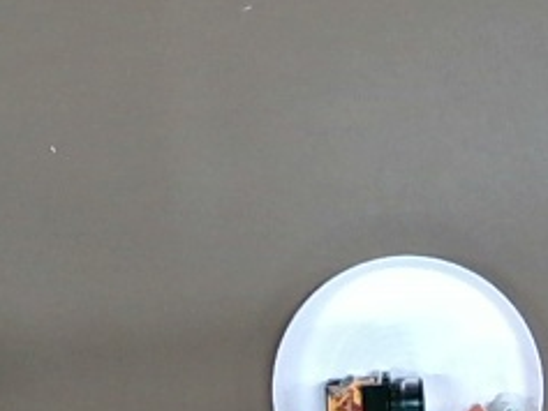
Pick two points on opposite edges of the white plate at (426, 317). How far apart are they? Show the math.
Real size ≈ 18.4 cm
Opposite edges: (274, 390), (542, 390)
Apparent size = 542 − 274 = 268 px
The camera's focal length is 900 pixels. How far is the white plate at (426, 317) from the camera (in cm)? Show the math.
Distance = focal length × real size / apparent size = 900 × 18.4 / 268 = 61.8 cm
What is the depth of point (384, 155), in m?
0.622
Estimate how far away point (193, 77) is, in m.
0.624
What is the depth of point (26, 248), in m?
0.631
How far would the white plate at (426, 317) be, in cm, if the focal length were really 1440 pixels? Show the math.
Distance = focal length × real size / apparent size = 1440 × 18.4 / 268 = 98.9 cm
